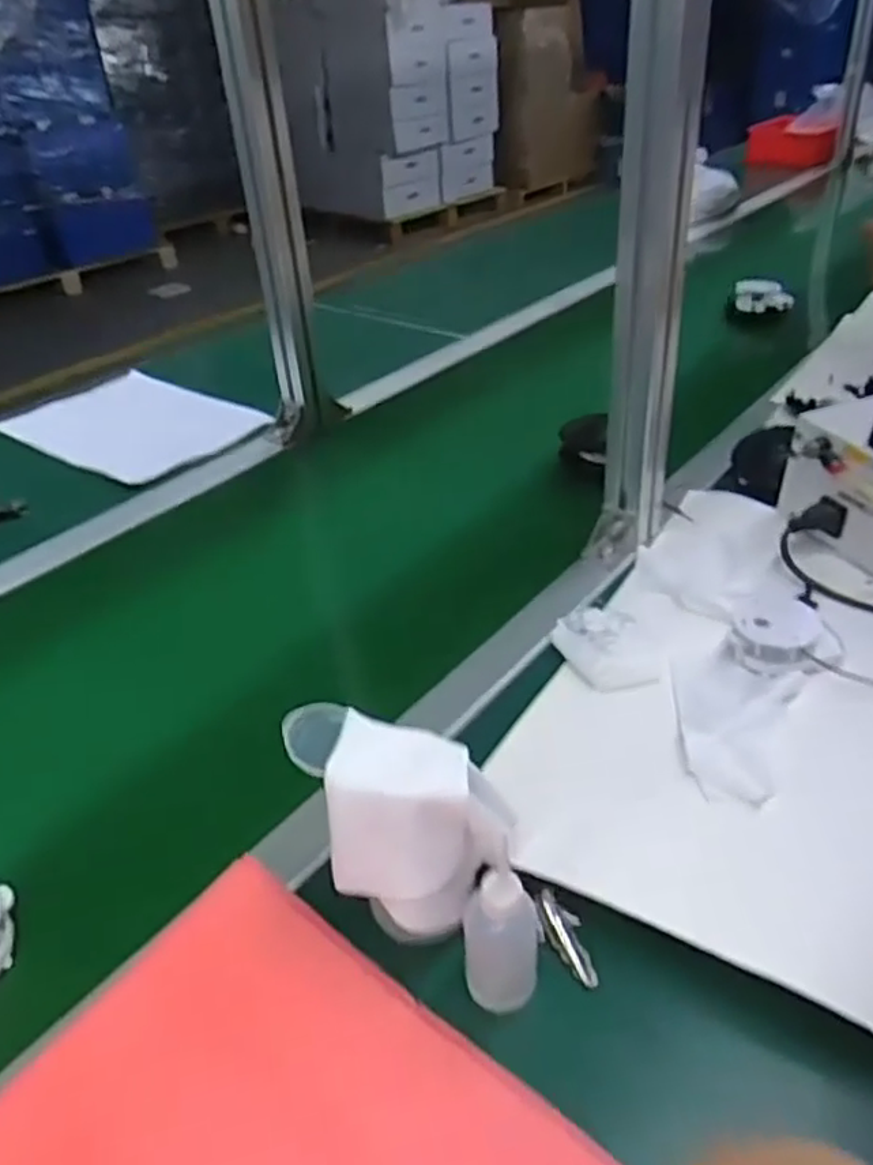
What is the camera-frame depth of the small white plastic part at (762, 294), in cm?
123.5
